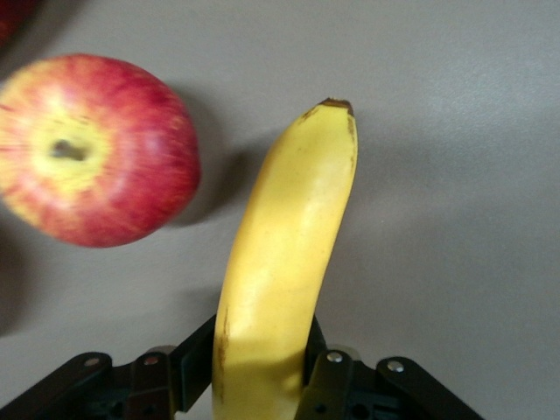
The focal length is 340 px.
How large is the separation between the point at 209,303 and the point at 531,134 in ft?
0.645

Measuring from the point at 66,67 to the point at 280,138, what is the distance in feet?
0.253

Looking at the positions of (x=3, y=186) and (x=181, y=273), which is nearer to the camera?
(x=3, y=186)

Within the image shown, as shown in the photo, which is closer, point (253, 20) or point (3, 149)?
point (3, 149)

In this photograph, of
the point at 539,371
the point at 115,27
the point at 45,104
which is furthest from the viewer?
the point at 539,371

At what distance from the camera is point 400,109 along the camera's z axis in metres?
0.176

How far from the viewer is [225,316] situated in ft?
0.416

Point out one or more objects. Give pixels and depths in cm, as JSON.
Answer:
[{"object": "apple", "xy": [92, 149], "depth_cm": 11.3}, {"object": "banana", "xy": [289, 237], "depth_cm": 12.1}]

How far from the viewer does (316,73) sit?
173 millimetres

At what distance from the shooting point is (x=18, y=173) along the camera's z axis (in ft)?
0.367

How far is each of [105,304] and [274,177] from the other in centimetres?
12.9

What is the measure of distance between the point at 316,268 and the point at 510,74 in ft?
0.490

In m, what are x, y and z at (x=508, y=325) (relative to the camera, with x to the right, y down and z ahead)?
(0.130, 0.064, 0.193)

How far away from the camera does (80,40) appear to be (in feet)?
0.555

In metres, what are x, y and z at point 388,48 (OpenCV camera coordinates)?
(0.054, -0.085, 0.172)

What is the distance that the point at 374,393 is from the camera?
10.6 cm

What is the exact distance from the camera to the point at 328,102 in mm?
130

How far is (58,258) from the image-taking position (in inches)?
7.21
